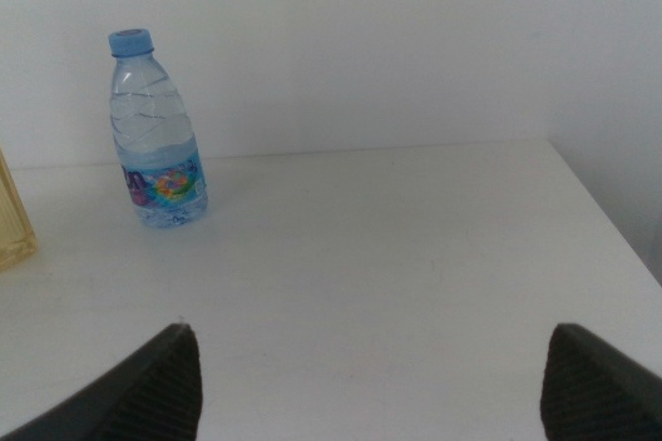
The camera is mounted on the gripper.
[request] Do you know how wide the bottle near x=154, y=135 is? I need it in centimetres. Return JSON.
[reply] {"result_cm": 6.5}
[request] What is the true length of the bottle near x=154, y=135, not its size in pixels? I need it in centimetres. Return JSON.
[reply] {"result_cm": 16.9}
